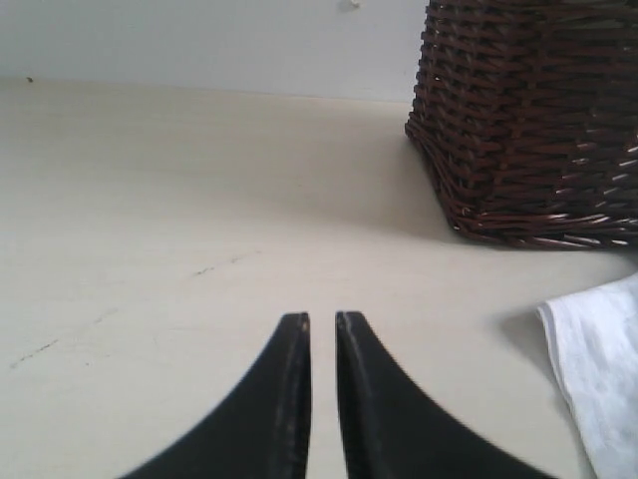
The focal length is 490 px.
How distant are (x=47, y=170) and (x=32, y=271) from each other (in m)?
0.148

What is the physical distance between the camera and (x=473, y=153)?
38.7 cm

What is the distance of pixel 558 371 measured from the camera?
0.309 meters

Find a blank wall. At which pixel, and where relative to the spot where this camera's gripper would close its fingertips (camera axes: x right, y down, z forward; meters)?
[200, 41], offset (-0.153, -0.260, 0.521)

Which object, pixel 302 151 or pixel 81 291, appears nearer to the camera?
pixel 81 291

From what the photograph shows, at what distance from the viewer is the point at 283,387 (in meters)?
0.082

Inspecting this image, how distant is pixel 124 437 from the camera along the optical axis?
0.254 meters

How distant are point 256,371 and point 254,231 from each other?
1.075 feet

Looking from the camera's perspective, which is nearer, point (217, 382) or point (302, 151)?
point (217, 382)

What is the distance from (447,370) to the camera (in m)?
0.304

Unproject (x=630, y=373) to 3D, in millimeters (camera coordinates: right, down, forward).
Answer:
(193, 96, 306)

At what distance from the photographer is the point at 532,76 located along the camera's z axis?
0.332 m

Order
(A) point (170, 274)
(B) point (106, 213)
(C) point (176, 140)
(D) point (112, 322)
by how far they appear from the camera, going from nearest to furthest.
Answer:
(D) point (112, 322)
(A) point (170, 274)
(B) point (106, 213)
(C) point (176, 140)

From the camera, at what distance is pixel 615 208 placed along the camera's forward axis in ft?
1.294

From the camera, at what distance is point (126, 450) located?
24.8 centimetres

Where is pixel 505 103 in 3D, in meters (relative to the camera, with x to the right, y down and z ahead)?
(0.133, -0.080, 0.348)

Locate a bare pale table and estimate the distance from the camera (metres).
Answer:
(151,221), 0.411 metres

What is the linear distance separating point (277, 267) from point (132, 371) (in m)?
0.128

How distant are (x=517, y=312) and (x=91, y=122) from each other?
18.75 inches
